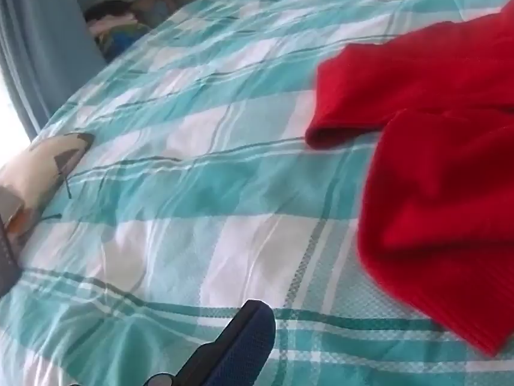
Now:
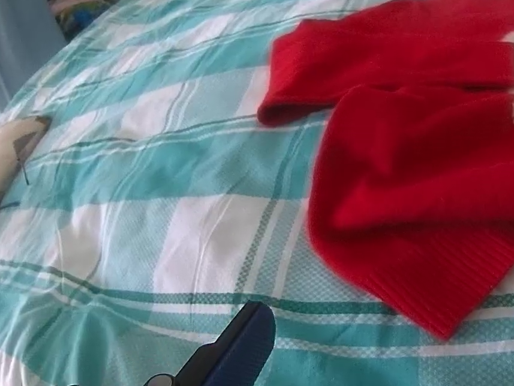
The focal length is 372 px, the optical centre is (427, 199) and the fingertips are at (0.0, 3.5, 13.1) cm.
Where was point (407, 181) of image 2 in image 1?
[454, 202]
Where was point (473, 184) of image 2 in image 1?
out of view
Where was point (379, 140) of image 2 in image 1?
[426, 163]
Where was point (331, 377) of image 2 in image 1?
out of view
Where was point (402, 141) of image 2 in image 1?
[448, 163]
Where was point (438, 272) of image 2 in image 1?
[485, 290]
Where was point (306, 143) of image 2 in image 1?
[354, 165]
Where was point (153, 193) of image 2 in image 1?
[200, 211]
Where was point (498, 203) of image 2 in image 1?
out of view
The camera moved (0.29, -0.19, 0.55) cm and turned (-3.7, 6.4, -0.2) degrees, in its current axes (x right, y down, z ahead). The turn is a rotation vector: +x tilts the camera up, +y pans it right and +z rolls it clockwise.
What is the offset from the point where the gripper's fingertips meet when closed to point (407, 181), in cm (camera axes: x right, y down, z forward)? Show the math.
Match in image 1: (454, 202)
Lens distortion: small
With the camera's turn undone = (454, 202) rotated by (3.7, -6.4, 0.2) degrees = (412, 178)
Disparity in x = 412 - 407 = 5 px, too small to triangulate
Depth by eye ≈ 20.5 cm
Right of the camera = (x - centre x) · depth / focal length = (407 - 427) · 20.5 / 372 = -1.1 cm
Down from the camera = (y - centre y) · depth / focal length = (181 - 199) · 20.5 / 372 = -1.0 cm
From the fingertips = (right, down, depth) - fingertips = (-1.1, -1.0, 20.5) - (0.0, 3.5, 13.1) = (-1.1, -4.5, 7.4) cm
Between the fingers? no
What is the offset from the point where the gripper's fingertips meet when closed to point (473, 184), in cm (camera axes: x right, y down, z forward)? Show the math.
Match in image 1: out of view, so can't triangulate
Depth by eye ≈ 19.1 cm
Right of the camera = (x - centre x) · depth / focal length = (473 - 427) · 19.1 / 372 = 2.4 cm
Down from the camera = (y - centre y) · depth / focal length = (184 - 199) · 19.1 / 372 = -0.8 cm
From the fingertips = (right, down, depth) - fingertips = (2.4, -0.8, 19.1) - (0.0, 3.5, 13.1) = (2.4, -4.3, 6.0) cm
Between the fingers? no
